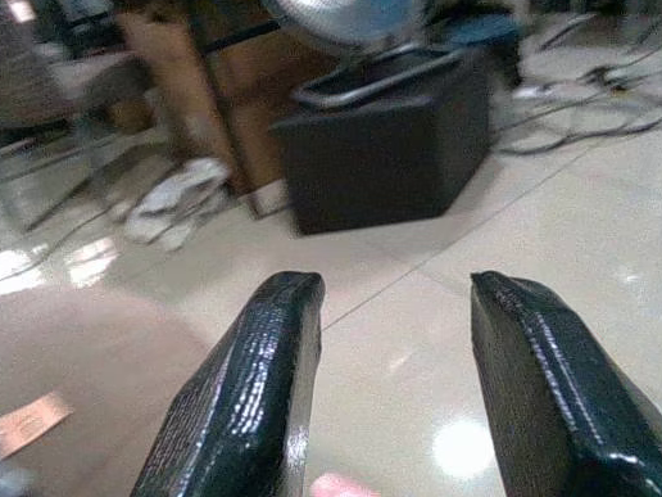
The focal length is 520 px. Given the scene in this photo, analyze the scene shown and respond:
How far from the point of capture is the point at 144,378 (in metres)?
0.465

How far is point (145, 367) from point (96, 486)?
11.7 cm

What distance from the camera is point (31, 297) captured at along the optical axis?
643 millimetres

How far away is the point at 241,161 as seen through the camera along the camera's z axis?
134.2cm

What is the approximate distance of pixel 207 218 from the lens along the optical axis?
1.448m

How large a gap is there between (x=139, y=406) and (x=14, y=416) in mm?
101

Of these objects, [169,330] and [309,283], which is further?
[169,330]

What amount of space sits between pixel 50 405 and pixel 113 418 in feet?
0.208

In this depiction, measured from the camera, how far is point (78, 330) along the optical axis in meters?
0.538

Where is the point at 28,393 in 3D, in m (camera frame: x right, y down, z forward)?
(-0.259, 0.125, 0.466)

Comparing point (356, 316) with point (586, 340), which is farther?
point (356, 316)

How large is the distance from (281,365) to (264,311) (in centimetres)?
1.1

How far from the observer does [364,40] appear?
111.4 cm

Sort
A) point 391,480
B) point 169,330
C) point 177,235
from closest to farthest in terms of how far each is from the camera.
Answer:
1. point 169,330
2. point 391,480
3. point 177,235

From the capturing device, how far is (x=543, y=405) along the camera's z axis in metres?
0.065

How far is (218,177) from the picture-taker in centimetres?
145.4

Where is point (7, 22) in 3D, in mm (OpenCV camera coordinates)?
(-748, -523, 1239)

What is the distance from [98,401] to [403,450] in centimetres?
46.8

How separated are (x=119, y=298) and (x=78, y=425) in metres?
0.195

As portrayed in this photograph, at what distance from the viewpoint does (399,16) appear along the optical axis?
111.3 cm

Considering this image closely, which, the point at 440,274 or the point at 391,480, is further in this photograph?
the point at 440,274

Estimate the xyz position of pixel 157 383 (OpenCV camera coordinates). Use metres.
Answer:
(-0.149, 0.115, 0.459)

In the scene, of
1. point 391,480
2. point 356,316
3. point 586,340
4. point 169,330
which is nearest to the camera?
point 586,340
